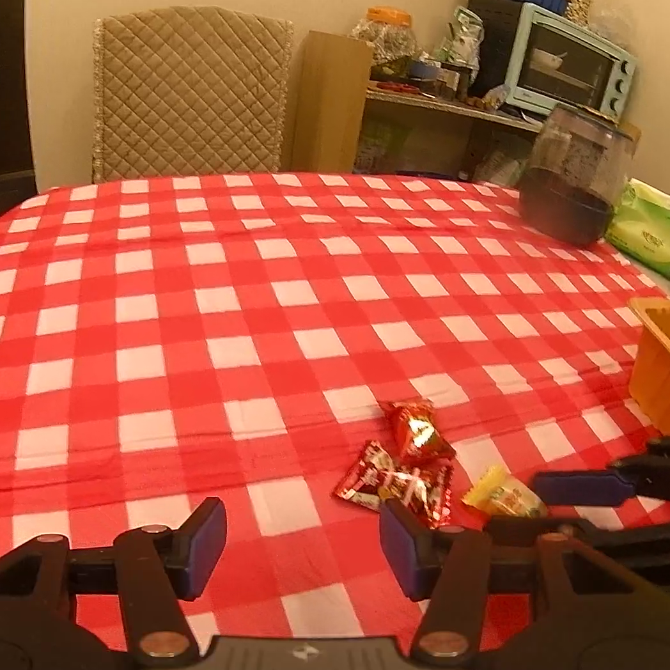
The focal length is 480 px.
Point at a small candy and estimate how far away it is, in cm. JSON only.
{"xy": [411, 418], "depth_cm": 23.4}
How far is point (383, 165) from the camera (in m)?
1.264
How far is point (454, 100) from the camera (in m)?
0.923
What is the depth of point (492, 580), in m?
0.088
